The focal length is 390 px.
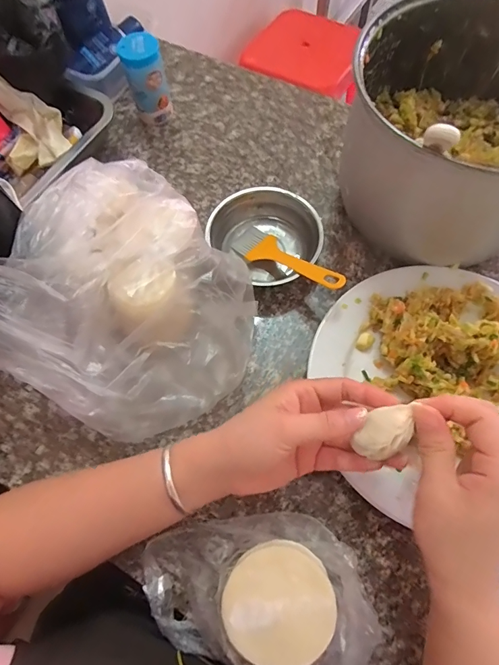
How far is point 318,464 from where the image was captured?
0.293 meters

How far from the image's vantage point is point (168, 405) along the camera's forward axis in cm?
34.5

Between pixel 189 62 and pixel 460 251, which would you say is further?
pixel 189 62

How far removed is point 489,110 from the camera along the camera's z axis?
426 millimetres

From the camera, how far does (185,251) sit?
0.347 metres

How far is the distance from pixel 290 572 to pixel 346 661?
74 millimetres

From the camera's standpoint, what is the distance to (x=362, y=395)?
0.925ft

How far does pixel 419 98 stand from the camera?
0.432 meters

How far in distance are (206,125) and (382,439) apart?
459 mm

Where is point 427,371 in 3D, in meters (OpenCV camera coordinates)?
(0.158, 0.034, 0.343)

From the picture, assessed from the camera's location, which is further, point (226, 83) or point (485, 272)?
point (226, 83)

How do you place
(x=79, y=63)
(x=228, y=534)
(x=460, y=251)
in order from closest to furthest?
(x=228, y=534) < (x=460, y=251) < (x=79, y=63)

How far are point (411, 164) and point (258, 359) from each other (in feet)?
0.710

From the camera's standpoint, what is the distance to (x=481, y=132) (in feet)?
1.381

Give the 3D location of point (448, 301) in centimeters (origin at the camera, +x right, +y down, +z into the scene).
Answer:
(18.9, -2.9, 36.7)

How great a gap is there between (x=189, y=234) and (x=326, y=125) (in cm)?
28.2

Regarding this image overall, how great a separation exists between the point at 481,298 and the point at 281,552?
0.988 feet

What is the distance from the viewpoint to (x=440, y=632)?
0.797ft

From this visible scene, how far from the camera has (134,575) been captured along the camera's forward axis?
1.067 ft

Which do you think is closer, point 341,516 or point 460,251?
point 341,516

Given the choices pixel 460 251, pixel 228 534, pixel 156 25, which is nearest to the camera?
pixel 228 534

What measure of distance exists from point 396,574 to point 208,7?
1.208 metres

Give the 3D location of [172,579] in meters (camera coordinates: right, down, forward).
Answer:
(-0.064, 0.204, 0.320)
